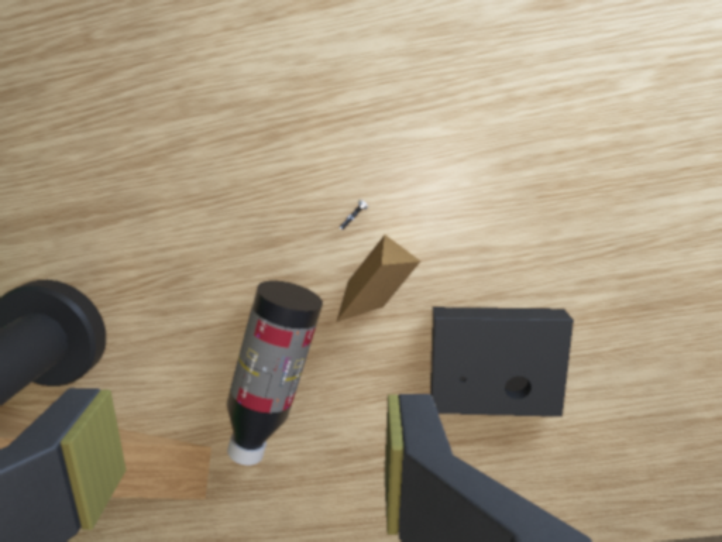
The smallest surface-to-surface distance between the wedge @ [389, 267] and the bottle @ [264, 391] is 2 cm.
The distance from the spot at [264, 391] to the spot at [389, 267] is 14 cm.
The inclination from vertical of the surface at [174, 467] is 76°.
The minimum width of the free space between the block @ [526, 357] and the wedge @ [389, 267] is 3 cm.
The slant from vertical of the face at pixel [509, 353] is 90°.
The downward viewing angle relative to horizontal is 73°.
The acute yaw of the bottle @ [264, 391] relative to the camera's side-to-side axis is 73°.
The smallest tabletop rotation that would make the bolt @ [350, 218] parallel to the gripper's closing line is 49°.
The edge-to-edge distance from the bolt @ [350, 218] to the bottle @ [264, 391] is 6 cm.
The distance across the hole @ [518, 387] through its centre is 2 cm.
